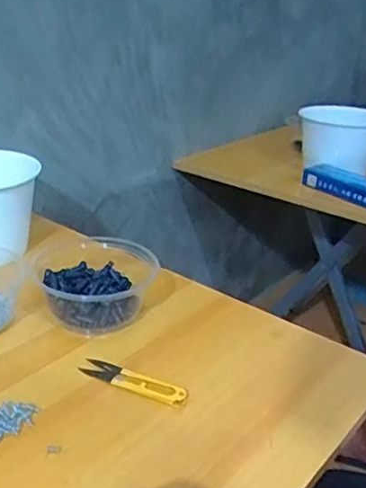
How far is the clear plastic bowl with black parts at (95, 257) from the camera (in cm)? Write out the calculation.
Opposite edges: (32, 269), (160, 269)
Actual span ≈ 13.9 cm
Apparent span = 160 − 32 = 128 px
Focal length ≈ 550 px
Distance = focal length × actual span ÷ apparent span = 550 × 13.9 ÷ 128 = 59.7 cm
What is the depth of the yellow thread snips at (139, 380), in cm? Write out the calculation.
Opposite edges: (79, 367), (184, 403)
Actual span ≈ 9.9 cm
Apparent span = √((184 − 79)² + (403 − 367)²) = 111 px
Distance = focal length × actual span ÷ apparent span = 550 × 9.9 ÷ 111 = 49.1 cm
